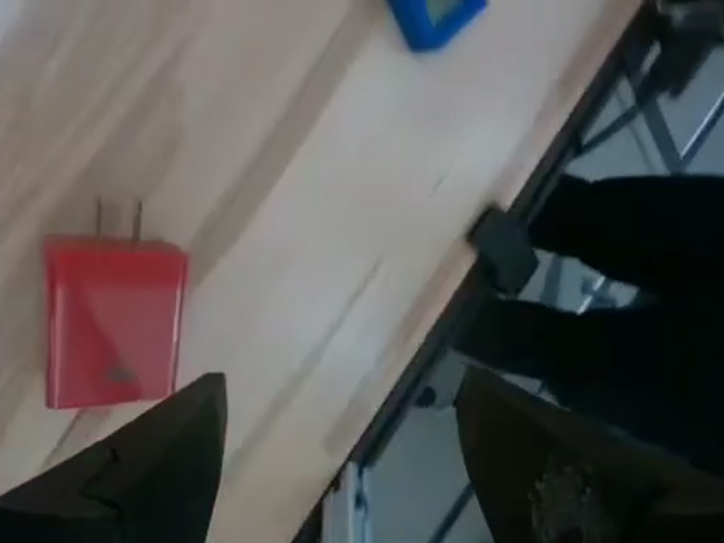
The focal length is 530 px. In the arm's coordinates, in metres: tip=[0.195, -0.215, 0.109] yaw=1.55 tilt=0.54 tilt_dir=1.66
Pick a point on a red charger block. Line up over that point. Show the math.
Red charger block: at (112, 321)
Spot straight below the gripper: (184, 285)
Offset right in the picture ≈ -0.026 m
Offset up in the picture ≈ -0.009 m
Picture right, in the arm's axes = (cos(yaw), sin(yaw)) = (cos(1.55), sin(1.55)) = (0.021, 1.000)
Picture up, in the arm's axes = (-sin(yaw), cos(yaw)) = (-1.000, 0.021)
Move = offset right × picture right + offset up × picture up = -0.026 × (0.021, 1.000) + (-0.009) × (-1.000, 0.021) = (0.008, -0.026) m
New position = tip + move = (0.195, -0.215) + (0.008, -0.026) = (0.203, -0.241) m
Distance to move = √(0.008² + (-0.026)²) = 0.027 m
Already lined up (within 0.02 m)? 0.027 ≥ 0.02, so no
